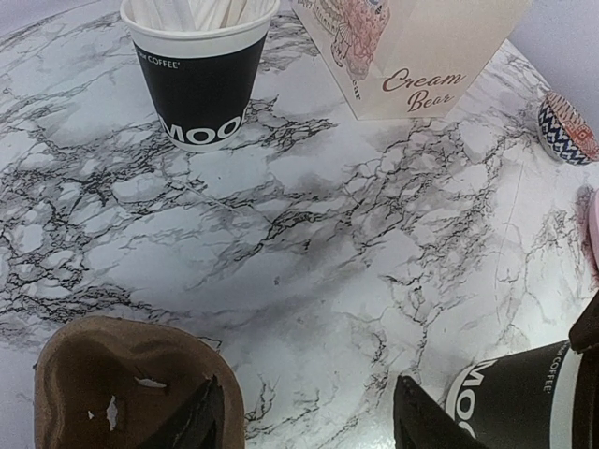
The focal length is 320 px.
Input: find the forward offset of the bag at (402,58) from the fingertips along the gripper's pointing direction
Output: 18 centimetres
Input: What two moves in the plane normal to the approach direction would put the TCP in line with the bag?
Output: 7 centimetres right and 12 centimetres up
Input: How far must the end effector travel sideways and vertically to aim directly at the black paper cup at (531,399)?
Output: 10 centimetres right and 3 centimetres down
